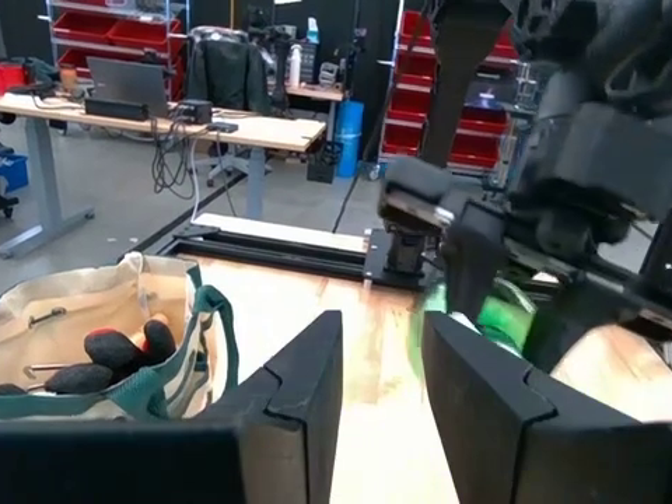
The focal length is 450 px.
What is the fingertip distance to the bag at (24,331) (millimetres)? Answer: Roughly 336 millimetres
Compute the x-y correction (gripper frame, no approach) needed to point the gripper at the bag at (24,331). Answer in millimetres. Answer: Left: 249 millimetres; down: 111 millimetres
